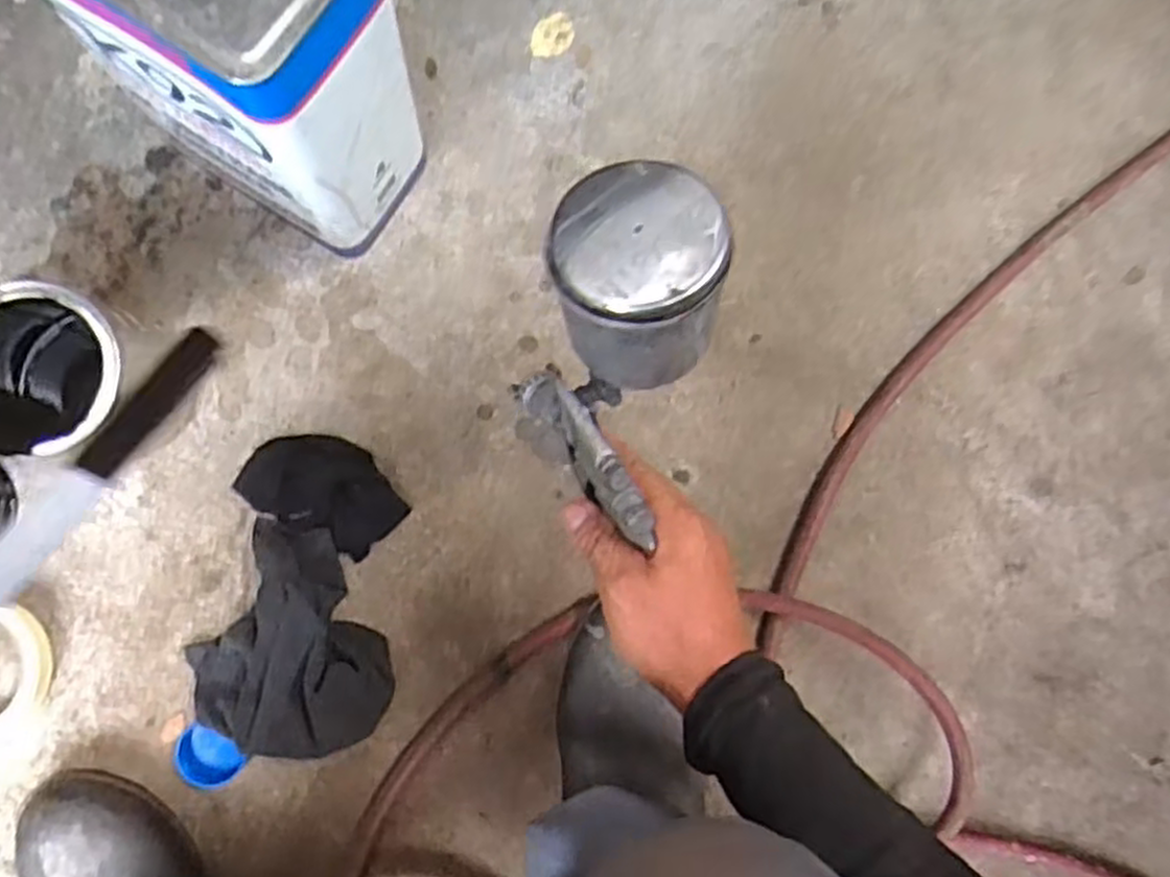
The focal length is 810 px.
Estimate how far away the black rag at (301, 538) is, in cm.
55.7
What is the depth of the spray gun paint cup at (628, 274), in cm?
37.0
